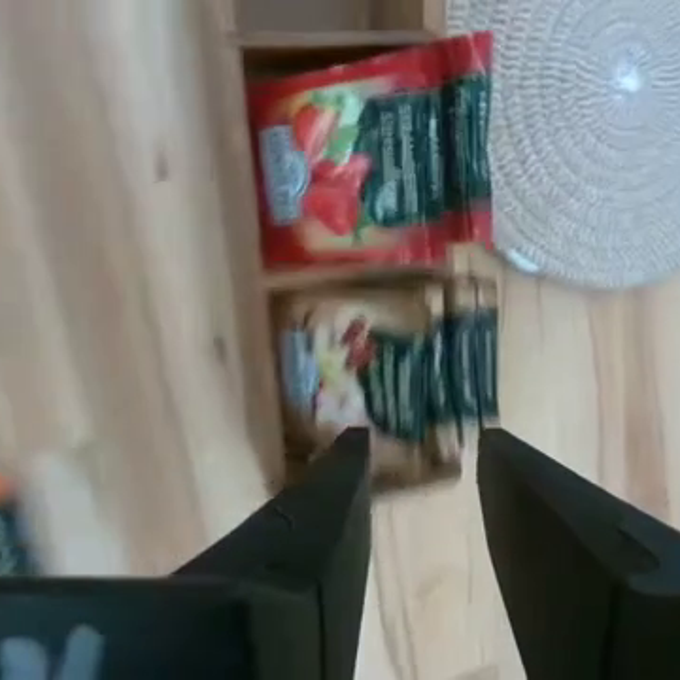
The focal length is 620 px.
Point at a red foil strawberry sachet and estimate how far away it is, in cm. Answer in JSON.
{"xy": [367, 125], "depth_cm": 20.2}
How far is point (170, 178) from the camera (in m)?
0.24
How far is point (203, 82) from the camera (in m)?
0.23
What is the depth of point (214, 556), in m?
0.06
